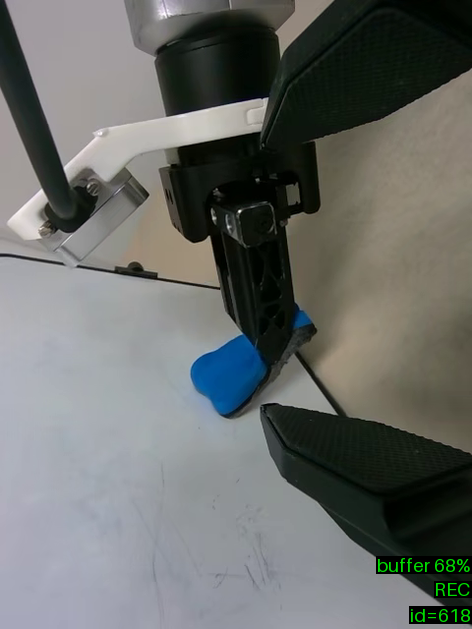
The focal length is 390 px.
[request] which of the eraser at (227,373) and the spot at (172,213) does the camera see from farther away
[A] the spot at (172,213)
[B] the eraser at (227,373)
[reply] B
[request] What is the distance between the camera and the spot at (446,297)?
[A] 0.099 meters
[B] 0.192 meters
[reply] B
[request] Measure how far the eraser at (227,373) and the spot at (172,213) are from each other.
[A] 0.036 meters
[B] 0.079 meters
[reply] B
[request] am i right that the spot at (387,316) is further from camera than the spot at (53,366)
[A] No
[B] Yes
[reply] B
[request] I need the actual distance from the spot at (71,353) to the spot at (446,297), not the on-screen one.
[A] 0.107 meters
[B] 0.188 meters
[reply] B
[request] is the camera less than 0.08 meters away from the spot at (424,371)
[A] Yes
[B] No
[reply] B
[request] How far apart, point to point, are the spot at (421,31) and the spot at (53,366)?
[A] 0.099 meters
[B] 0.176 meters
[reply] B
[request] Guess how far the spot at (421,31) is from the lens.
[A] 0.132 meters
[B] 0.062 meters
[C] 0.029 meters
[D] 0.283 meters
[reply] B
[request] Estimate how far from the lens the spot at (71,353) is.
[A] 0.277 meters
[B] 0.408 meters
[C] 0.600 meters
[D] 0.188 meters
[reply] D
